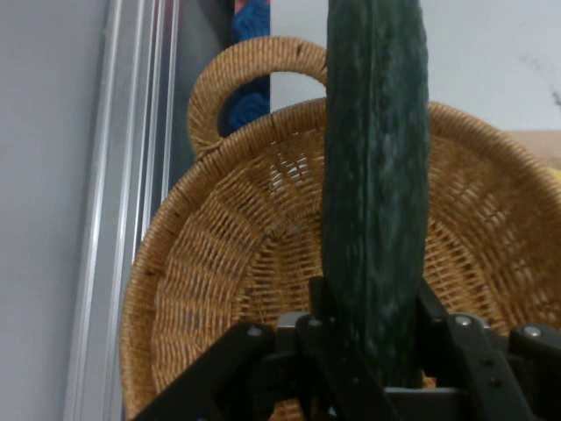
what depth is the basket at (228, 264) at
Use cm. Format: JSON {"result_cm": 38.6}
